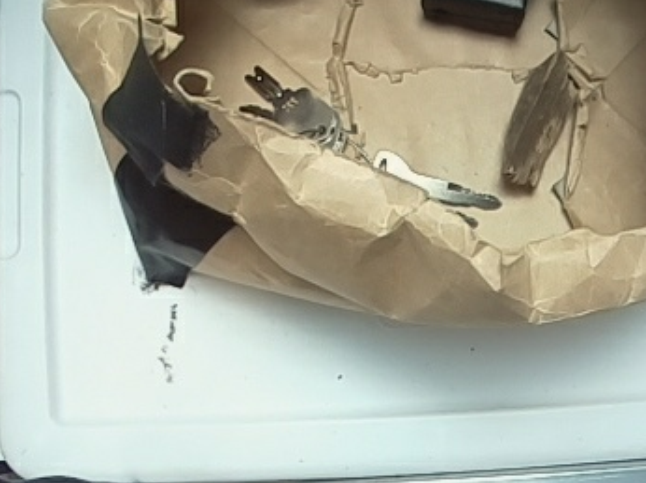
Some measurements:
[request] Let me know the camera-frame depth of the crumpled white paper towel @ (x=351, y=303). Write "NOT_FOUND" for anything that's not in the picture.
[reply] NOT_FOUND
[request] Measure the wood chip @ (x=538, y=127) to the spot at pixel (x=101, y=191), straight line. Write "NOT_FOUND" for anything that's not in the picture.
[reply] 0.207 metres
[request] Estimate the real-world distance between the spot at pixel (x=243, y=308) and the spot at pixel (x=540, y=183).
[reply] 0.150 metres
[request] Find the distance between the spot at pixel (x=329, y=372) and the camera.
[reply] 0.278 metres
